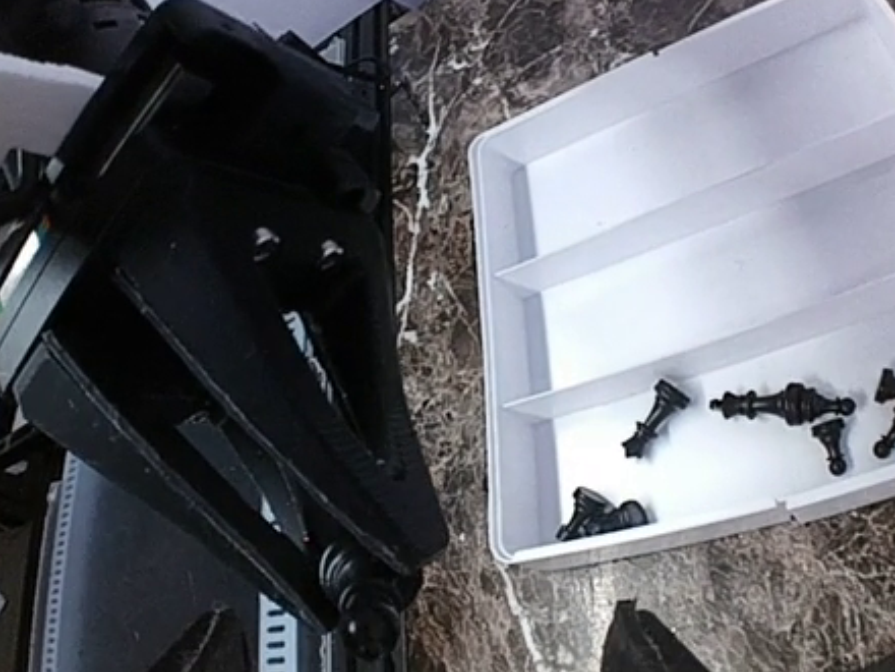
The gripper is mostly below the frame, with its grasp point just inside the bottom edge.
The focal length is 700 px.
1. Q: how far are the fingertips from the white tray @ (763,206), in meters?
roughly 0.318 meters
